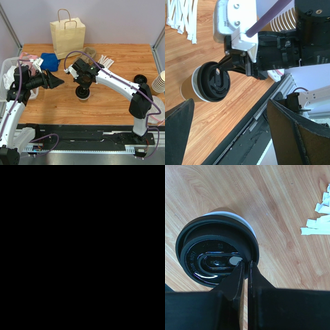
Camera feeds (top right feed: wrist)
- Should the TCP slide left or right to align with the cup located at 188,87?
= left
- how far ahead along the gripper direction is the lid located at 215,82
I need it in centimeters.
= 11.8
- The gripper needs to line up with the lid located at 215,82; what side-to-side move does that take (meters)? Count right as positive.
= -0.031
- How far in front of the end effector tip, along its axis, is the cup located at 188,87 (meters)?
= 0.130
